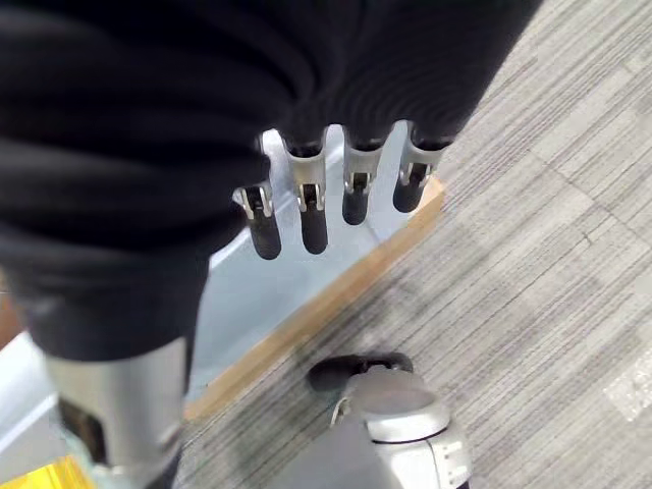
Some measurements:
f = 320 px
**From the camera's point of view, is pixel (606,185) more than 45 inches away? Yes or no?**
No

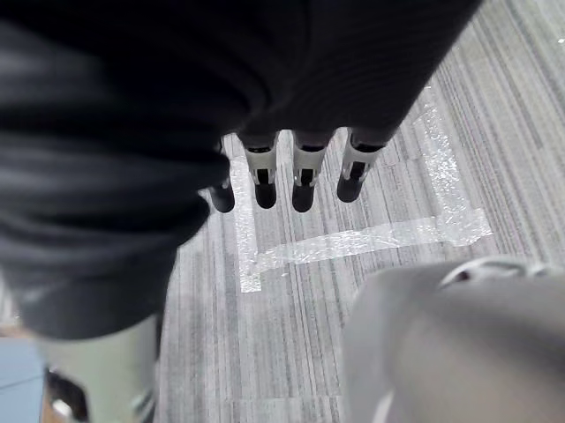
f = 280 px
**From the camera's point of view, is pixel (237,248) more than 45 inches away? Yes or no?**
No

